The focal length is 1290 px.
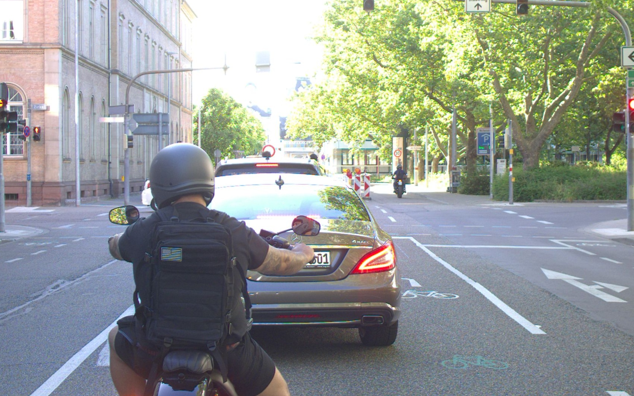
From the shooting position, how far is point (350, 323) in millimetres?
9637

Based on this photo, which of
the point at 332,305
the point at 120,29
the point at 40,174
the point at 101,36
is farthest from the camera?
the point at 120,29

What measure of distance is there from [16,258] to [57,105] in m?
26.7

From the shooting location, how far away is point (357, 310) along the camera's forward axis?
9.67 meters

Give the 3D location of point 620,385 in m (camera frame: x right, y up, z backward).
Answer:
(2.15, -1.32, -9.17)

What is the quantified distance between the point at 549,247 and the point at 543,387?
16.2 metres

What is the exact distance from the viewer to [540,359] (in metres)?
10.2

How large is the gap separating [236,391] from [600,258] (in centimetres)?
1795

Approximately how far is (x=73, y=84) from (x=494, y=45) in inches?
707

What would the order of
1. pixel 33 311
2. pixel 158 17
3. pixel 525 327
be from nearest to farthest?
pixel 525 327
pixel 33 311
pixel 158 17

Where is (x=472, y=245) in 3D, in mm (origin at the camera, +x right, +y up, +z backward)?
(3010, -922, -25041)

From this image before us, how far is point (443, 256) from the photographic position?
859 inches

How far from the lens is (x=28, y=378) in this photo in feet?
31.0

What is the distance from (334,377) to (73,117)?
41.0 m

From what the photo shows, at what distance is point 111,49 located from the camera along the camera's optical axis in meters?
57.9

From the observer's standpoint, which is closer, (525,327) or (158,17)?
(525,327)

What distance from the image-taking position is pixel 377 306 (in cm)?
968

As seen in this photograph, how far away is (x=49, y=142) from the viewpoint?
48347 millimetres

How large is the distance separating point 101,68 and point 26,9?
7042mm

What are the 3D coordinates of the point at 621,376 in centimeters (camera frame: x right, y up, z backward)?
(225, -131, -957)

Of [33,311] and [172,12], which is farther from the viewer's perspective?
[172,12]

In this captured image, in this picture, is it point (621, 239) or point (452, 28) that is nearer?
point (621, 239)

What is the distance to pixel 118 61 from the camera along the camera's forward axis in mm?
59942
